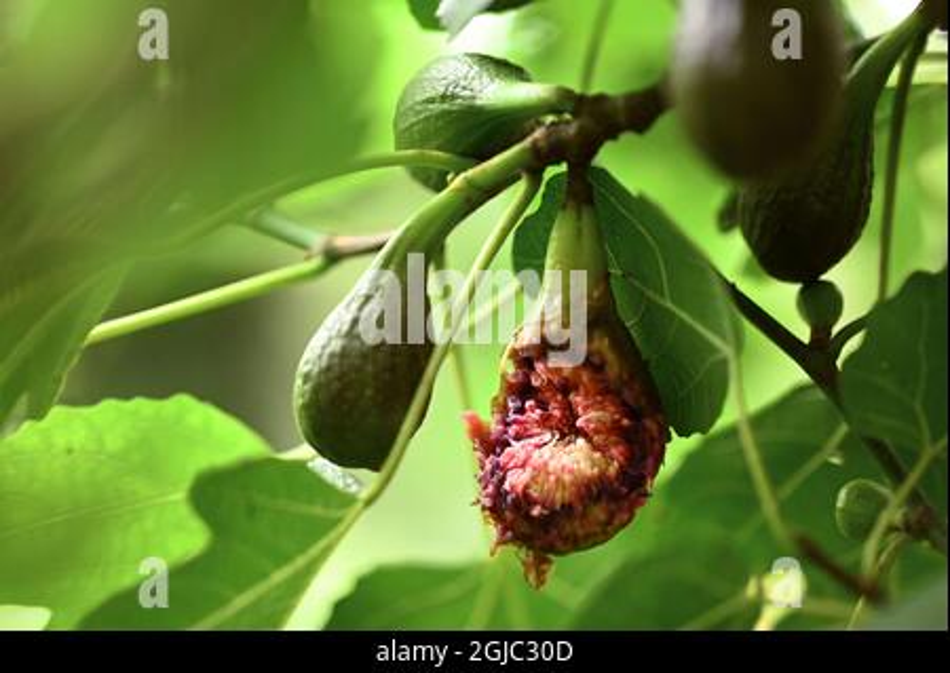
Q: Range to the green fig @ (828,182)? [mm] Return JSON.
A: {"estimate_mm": 565}
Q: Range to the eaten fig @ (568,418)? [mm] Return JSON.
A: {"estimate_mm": 550}
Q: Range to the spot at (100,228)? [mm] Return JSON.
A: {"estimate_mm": 537}
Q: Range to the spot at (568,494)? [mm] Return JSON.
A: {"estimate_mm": 539}
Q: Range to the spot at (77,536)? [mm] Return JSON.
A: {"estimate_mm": 666}
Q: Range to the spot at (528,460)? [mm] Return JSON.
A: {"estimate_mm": 544}
